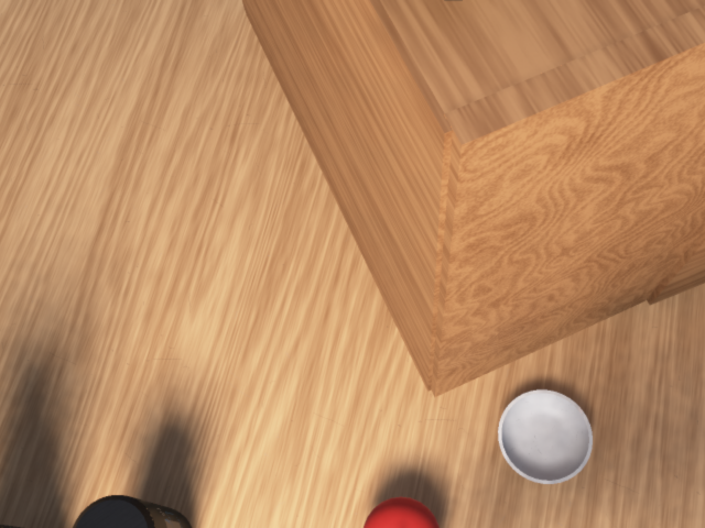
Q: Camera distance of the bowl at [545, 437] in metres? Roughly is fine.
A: 0.71 m
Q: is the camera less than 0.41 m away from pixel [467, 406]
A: No
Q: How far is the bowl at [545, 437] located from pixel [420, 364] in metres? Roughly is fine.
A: 0.13 m
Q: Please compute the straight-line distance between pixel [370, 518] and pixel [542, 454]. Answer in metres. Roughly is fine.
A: 0.17 m
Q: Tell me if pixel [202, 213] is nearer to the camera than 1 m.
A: Yes
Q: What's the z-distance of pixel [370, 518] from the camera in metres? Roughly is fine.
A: 0.66 m
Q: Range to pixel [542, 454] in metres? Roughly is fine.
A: 0.71 m
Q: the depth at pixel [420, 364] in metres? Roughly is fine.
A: 0.71 m
